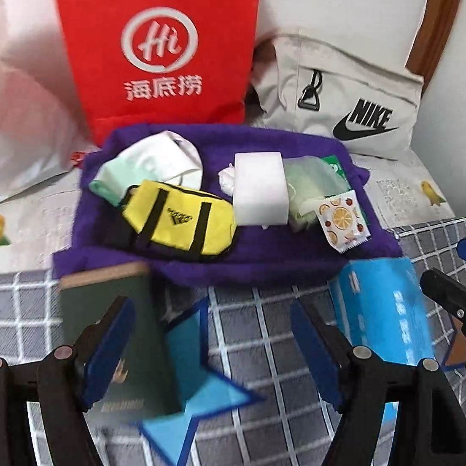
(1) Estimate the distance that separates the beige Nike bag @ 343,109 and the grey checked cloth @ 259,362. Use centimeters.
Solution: 35.2
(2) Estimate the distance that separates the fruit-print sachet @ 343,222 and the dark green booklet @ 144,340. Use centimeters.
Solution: 23.8
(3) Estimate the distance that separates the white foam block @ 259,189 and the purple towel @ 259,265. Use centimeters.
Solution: 7.0
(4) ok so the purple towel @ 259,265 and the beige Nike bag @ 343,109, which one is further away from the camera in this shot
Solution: beige Nike bag
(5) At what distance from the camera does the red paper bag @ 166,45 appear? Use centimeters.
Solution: 23.7
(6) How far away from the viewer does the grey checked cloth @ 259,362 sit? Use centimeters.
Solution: 21.6
